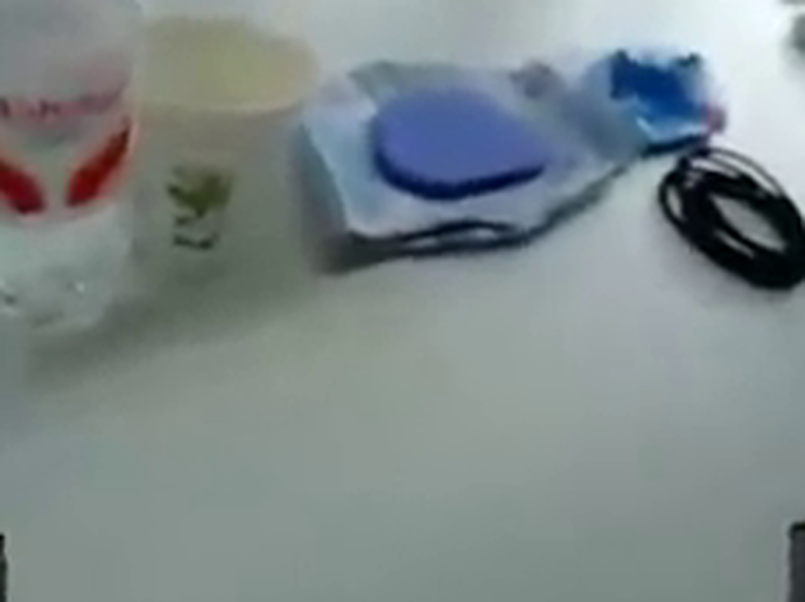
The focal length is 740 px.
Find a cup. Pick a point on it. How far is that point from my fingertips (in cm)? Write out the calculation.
Where the fingertips would meet: pixel (358, 508), depth ~ 12.4 cm
Cup: pixel (225, 85), depth ~ 25.2 cm
Forward = object depth - fingertip depth = 25.2 - 12.4 = 12.8 cm
Right of the fingertips ~ -4.9 cm
Down from the fingertips ~ -9.8 cm
Straight-line distance = sqrt(forward**2 + right**2 + down**2) = sqrt(12.8**2 + (-4.9)**2 + (-9.8)**2) = 16.8 cm
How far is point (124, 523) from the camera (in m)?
0.206
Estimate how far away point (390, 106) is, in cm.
39.2
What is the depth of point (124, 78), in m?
0.196
